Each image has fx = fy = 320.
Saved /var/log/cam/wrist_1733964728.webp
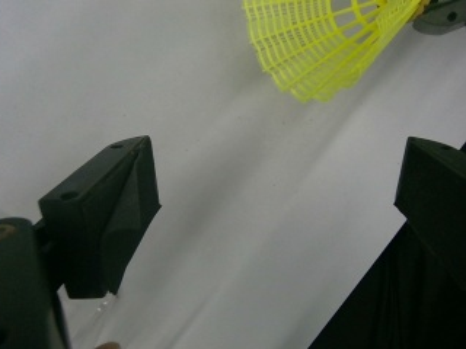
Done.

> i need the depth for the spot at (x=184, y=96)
Close to 15.8 centimetres.
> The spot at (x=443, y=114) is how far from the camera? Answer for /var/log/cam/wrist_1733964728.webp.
It's about 17.7 centimetres away.
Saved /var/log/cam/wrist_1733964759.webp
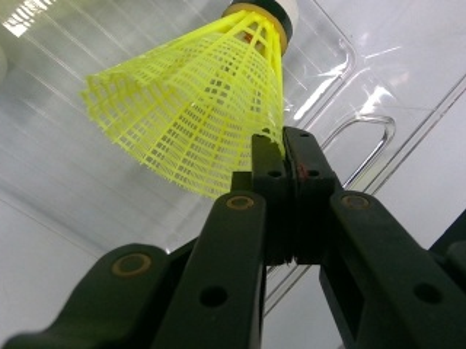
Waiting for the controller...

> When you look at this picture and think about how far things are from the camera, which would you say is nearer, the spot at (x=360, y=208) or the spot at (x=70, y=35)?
Looks like the spot at (x=360, y=208).
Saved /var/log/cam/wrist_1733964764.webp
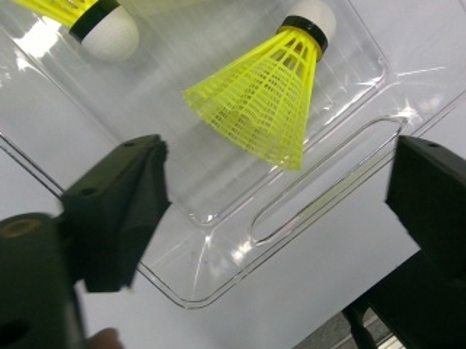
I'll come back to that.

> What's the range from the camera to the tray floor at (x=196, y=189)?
The depth is 19.9 centimetres.
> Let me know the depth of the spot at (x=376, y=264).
Somewhere near 21.7 centimetres.
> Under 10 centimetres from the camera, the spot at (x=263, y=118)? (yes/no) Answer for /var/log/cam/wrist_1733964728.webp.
No.
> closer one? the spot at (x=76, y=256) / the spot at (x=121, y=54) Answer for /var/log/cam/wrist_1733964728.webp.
The spot at (x=76, y=256) is nearer.
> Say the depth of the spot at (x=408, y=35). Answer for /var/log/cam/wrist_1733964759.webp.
Its depth is about 14.9 centimetres.
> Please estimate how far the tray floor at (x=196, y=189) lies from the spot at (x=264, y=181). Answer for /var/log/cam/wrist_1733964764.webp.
About 4.3 centimetres, straight-line.
